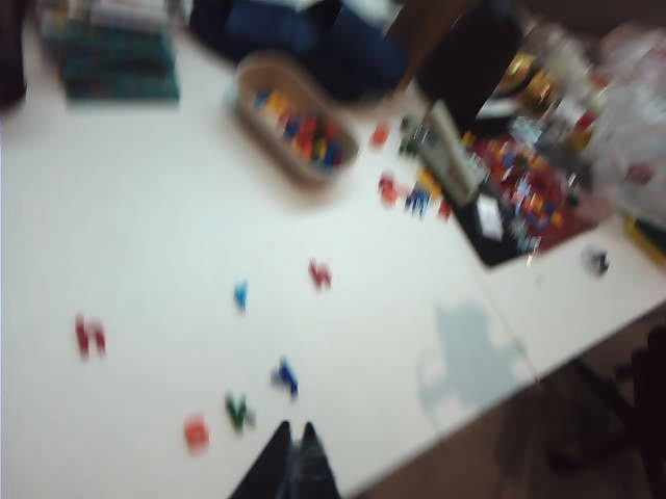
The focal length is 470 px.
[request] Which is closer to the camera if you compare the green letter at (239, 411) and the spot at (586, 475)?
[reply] the green letter at (239, 411)
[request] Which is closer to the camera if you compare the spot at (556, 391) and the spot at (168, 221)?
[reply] the spot at (168, 221)
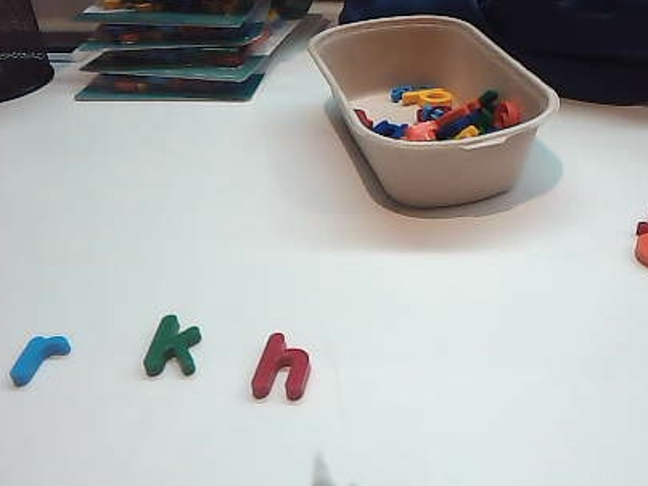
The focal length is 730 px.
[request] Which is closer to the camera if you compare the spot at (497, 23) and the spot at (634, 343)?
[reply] the spot at (634, 343)
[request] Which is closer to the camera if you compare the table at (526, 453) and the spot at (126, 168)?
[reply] the table at (526, 453)
